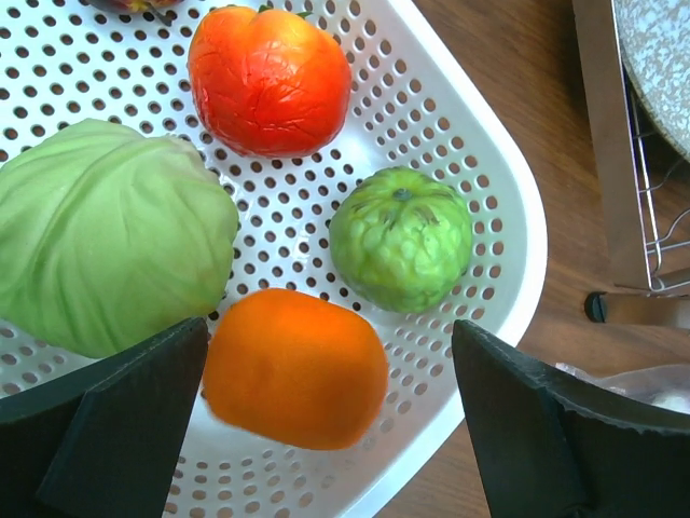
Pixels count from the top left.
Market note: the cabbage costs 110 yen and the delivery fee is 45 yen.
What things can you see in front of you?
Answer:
Cabbage, fruit-like items, white basket, metal rack, speckled plate
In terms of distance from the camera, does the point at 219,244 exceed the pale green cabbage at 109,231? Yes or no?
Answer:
yes
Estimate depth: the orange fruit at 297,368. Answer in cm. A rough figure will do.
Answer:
16 cm
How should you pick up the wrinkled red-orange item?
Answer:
Close your fingers gently around its sides and lift slowly so its skin isn't damaged.
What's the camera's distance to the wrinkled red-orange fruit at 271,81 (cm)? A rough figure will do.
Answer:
17 cm
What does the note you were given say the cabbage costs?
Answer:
110 yen
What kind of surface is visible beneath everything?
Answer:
A brown wood-grain surface
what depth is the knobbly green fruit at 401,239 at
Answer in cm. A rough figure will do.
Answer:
19 cm
